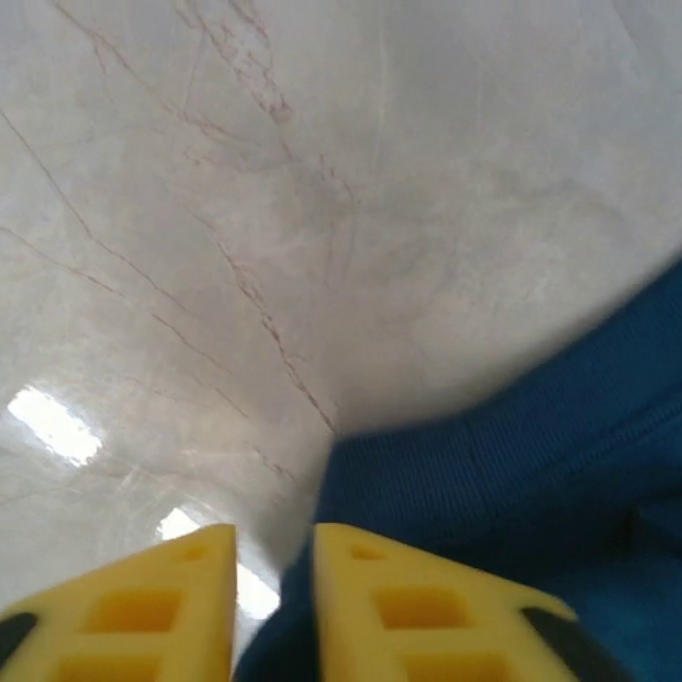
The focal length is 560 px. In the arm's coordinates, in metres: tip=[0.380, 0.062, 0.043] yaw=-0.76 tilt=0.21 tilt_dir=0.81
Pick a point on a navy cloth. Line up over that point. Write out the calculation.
Navy cloth: pixel (564, 469)
Spot straight below the gripper: (275, 482)
Offset right in the picture ~ 0.053 m
Offset up in the picture ~ 0.010 m
Picture right, in the arm's axes = (cos(yaw), sin(yaw)) = (cos(-0.76), sin(-0.76)) = (0.725, -0.689)
Picture up, in the arm's axes = (-sin(yaw), cos(yaw)) = (0.689, 0.725)
Move = offset right * picture right + offset up * picture up = 0.053 * (0.725, -0.689) + 0.010 * (0.689, 0.725) = (0.045, -0.029) m
Goal = tip + move = (0.380, 0.062) + (0.045, -0.029) = (0.425, 0.033) m
Length of the move = sqrt(0.045**2 + (-0.029)**2) = 0.054 m
Already lined up (within 0.02 m)? 0.054 >= 0.02, so no
